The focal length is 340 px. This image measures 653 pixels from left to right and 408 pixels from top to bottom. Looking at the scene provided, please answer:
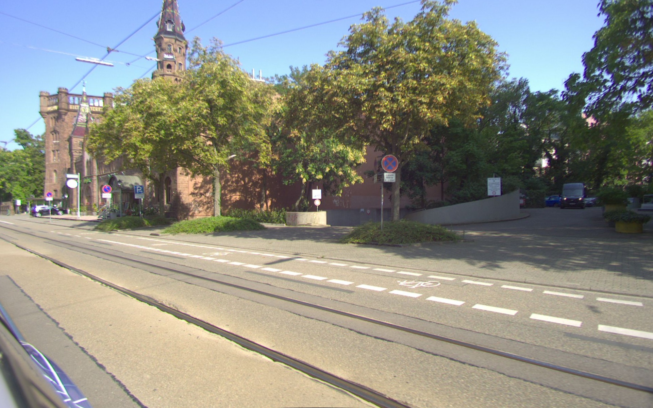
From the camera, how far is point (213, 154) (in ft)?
65.7

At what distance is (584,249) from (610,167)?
2324 inches

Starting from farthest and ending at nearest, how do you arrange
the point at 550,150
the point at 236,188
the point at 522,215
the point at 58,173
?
1. the point at 58,173
2. the point at 550,150
3. the point at 236,188
4. the point at 522,215

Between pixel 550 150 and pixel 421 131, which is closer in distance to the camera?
pixel 421 131

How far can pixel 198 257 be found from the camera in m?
10.2

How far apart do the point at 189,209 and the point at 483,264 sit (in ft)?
89.5

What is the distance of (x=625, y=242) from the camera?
36.7 feet

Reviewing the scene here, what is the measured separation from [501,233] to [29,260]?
17552mm

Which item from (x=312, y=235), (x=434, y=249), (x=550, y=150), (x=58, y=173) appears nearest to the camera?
(x=434, y=249)

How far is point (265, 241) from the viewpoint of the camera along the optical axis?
14.8m

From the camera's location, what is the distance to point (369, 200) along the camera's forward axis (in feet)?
123

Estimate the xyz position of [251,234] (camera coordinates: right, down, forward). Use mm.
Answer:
(-3865, 1688, 18704)

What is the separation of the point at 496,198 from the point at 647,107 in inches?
460

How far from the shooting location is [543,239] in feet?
41.4

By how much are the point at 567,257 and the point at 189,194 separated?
93.5 ft

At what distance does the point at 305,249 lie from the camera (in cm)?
1175

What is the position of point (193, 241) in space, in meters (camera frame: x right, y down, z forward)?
(-5.97, 1.75, 15.78)

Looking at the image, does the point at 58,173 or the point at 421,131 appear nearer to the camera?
the point at 421,131

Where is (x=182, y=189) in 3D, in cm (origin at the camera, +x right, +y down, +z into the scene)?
(-1244, -113, 3038)

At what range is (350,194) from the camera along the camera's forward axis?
36.7m

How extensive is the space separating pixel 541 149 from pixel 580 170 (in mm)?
9122

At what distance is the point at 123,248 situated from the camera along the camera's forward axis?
43.0 ft
